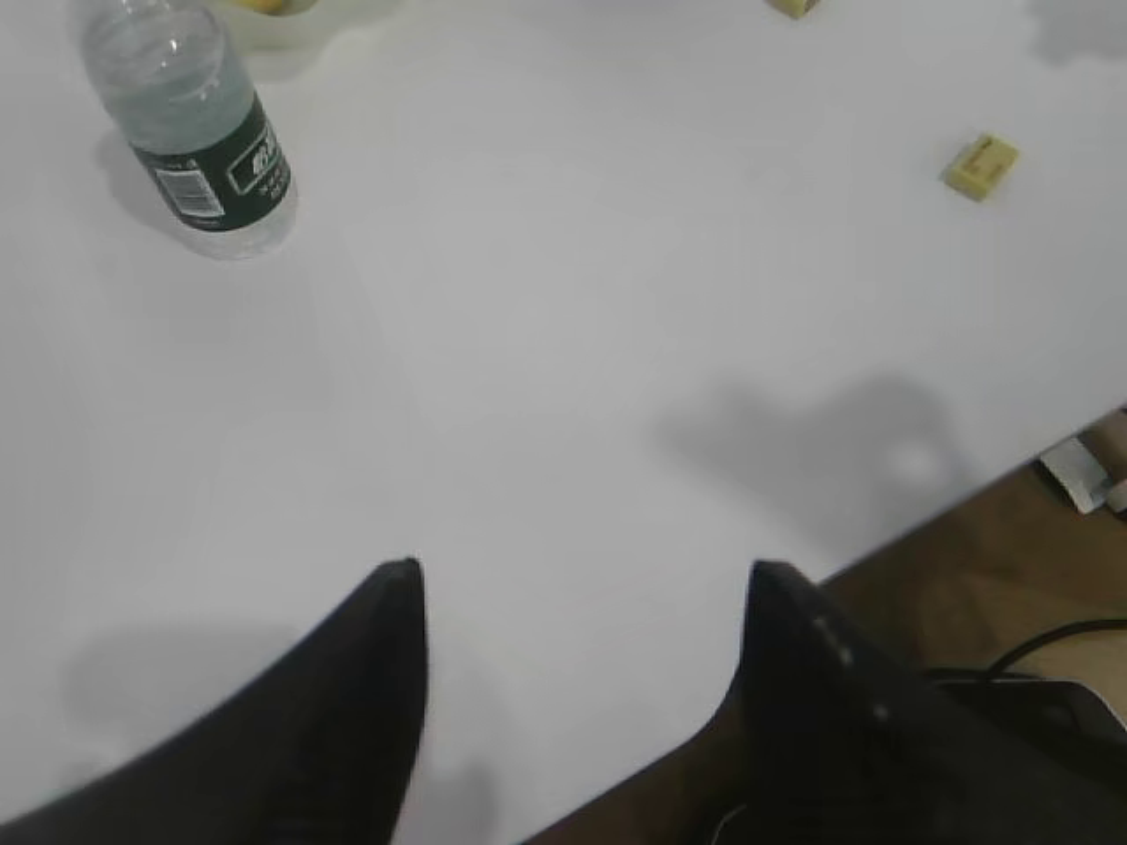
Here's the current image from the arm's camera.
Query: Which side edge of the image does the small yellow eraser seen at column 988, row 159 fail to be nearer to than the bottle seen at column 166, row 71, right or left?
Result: left
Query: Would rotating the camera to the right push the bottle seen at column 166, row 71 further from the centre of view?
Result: yes
